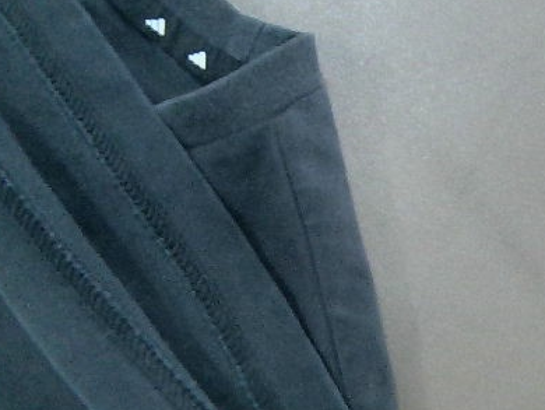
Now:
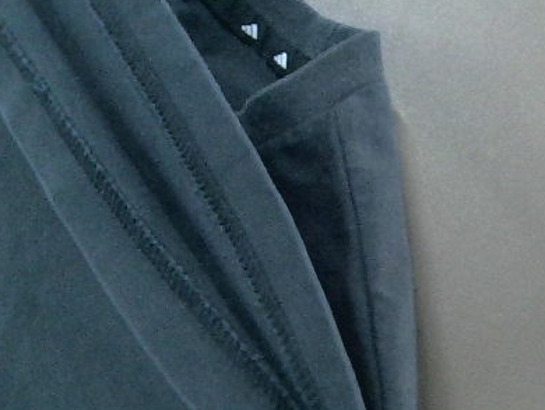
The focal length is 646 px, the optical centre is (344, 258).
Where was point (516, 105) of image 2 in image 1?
out of view
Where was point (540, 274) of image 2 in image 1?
out of view
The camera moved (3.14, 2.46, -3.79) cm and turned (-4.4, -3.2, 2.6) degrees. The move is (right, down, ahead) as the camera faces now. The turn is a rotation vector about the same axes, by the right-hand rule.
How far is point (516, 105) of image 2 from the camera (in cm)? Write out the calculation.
Same point in image 1: out of view, so can't triangulate
Depth by eye ≈ 21.1 cm
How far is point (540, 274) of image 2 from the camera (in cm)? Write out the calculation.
Same point in image 1: out of view, so can't triangulate
Depth by eye ≈ 20.7 cm
